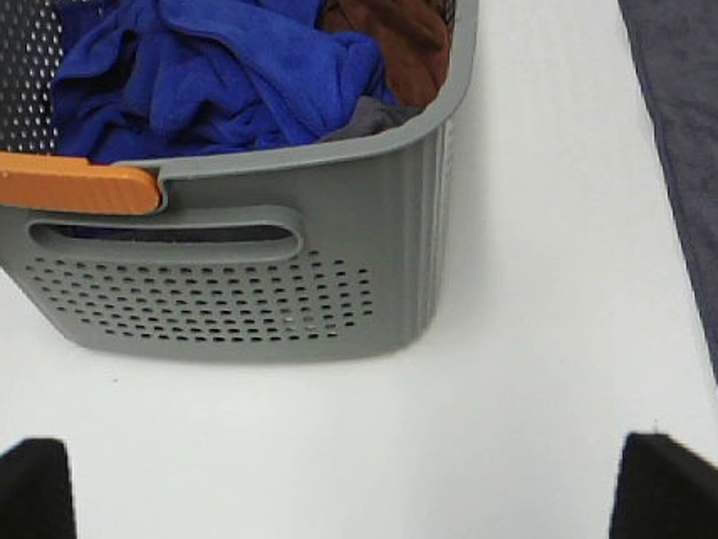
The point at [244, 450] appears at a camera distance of 45cm.
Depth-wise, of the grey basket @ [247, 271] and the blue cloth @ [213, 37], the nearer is the grey basket.
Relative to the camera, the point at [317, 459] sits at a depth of 44cm.
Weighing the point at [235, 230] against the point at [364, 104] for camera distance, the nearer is the point at [235, 230].
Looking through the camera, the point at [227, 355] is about 46cm away.
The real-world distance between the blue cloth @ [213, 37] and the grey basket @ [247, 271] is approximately 17cm.
